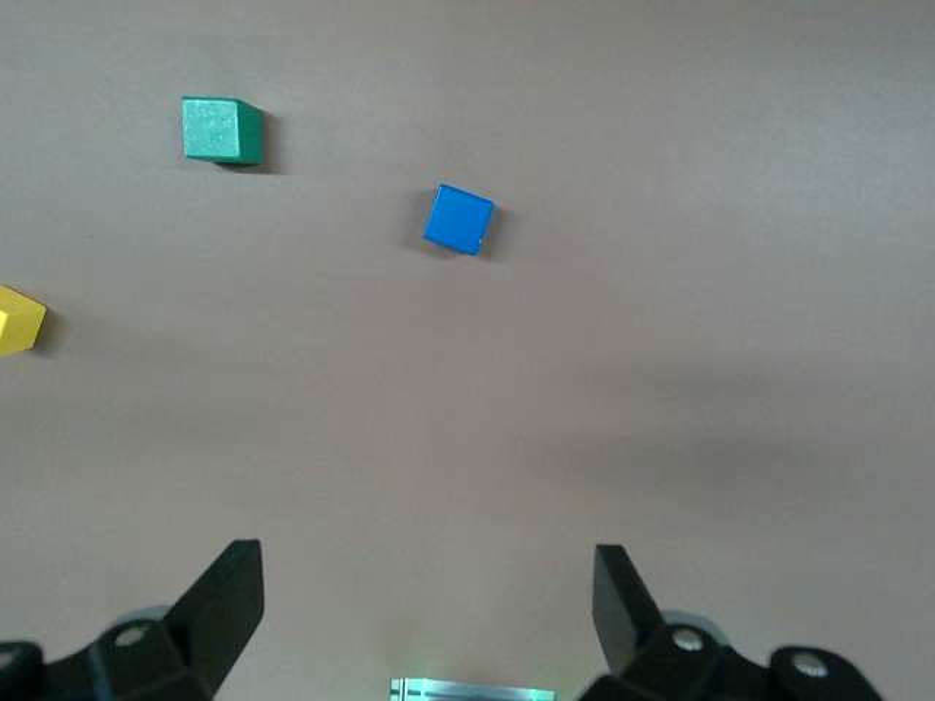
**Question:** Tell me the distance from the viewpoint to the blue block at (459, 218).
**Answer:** about 494 millimeters

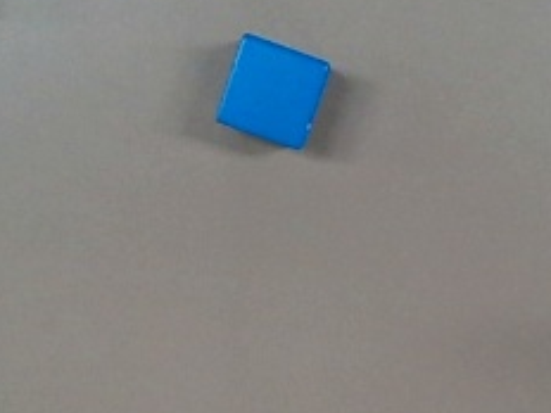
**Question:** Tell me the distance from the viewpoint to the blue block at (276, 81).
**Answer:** about 493 millimeters

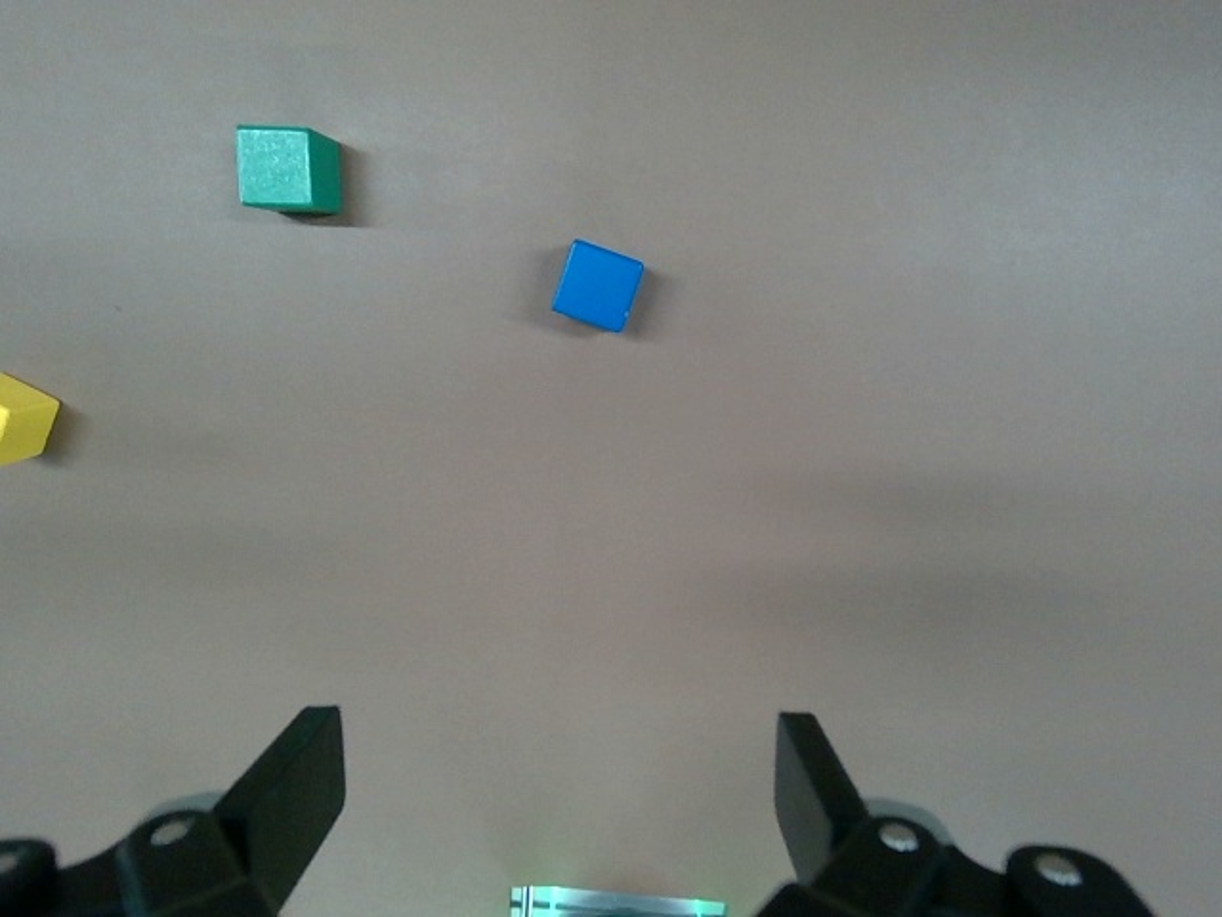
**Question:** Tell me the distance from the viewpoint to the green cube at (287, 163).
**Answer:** about 476 millimeters

